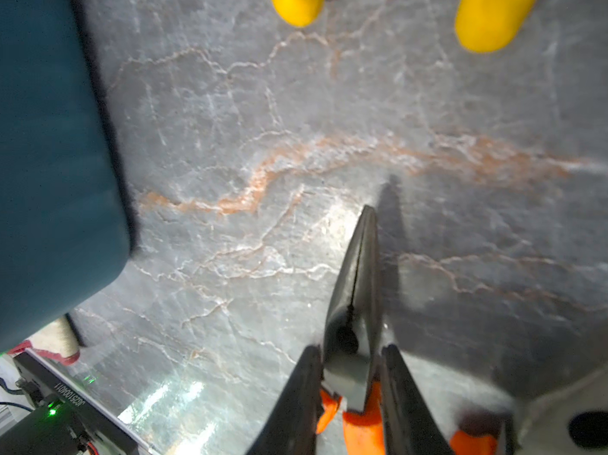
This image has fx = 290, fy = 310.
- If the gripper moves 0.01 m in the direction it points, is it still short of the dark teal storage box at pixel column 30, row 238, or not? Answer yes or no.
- Yes.
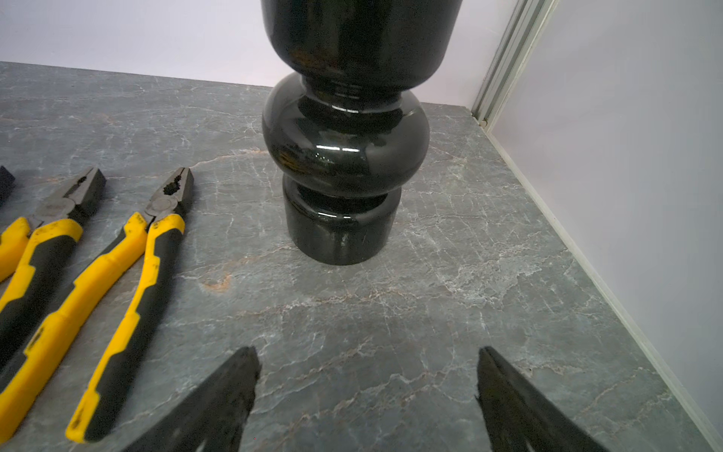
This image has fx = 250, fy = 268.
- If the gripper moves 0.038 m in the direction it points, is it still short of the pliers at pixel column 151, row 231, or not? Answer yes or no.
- Yes.
